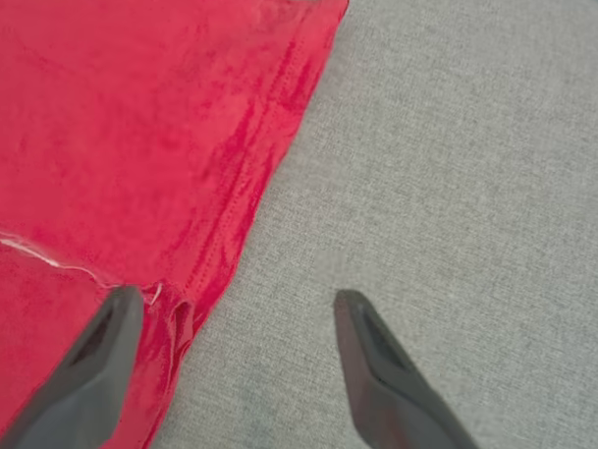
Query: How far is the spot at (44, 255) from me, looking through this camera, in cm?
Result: 18.7 cm
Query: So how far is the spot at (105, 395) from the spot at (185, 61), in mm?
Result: 192 mm
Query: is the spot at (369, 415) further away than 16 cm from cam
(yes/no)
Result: No
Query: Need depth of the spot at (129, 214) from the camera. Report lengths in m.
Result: 0.200 m
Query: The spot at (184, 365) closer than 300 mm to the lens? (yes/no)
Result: Yes
